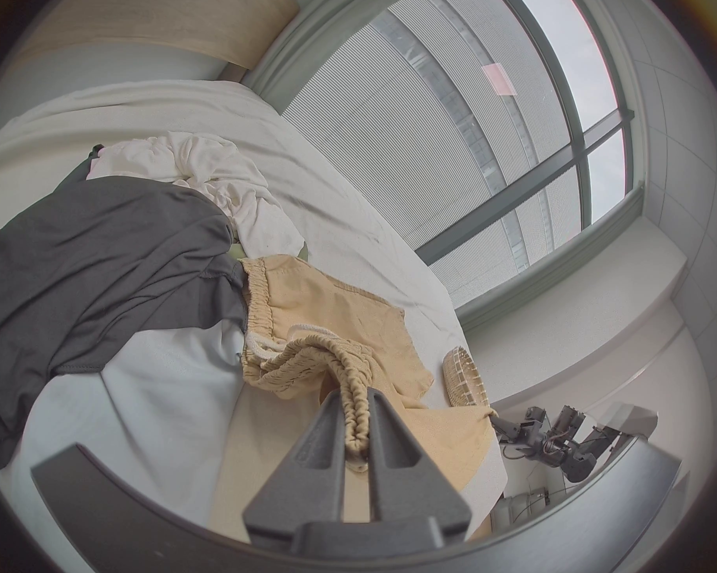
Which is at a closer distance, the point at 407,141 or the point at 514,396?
the point at 407,141

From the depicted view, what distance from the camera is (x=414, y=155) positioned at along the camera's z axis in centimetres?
107.3

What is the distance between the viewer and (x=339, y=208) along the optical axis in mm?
636

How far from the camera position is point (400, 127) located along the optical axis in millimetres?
960

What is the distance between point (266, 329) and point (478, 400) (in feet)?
2.621

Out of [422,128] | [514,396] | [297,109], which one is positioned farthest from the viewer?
[514,396]

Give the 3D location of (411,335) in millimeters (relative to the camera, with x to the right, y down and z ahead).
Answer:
(156, 142, 574)

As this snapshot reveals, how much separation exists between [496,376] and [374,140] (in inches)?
86.15

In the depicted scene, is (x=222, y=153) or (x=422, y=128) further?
(x=422, y=128)

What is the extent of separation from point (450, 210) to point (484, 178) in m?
0.337

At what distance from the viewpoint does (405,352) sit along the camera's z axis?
18.93 inches

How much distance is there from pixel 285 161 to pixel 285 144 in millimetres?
142

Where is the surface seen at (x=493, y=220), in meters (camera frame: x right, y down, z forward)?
(0.956, -0.464, 1.241)

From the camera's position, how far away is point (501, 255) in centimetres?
150.6

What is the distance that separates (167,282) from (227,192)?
0.533 feet

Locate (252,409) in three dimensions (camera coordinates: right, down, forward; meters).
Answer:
(-0.109, 0.129, 0.176)

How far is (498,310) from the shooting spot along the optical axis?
68.44 inches

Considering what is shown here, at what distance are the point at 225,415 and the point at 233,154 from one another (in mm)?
342

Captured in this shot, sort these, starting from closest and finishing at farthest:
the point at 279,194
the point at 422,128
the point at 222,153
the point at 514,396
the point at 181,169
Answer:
the point at 181,169 < the point at 222,153 < the point at 279,194 < the point at 422,128 < the point at 514,396

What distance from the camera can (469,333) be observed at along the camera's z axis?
1936mm

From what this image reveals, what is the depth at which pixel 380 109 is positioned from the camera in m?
0.888

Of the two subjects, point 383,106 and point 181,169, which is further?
point 383,106

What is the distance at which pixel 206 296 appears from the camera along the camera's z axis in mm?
170
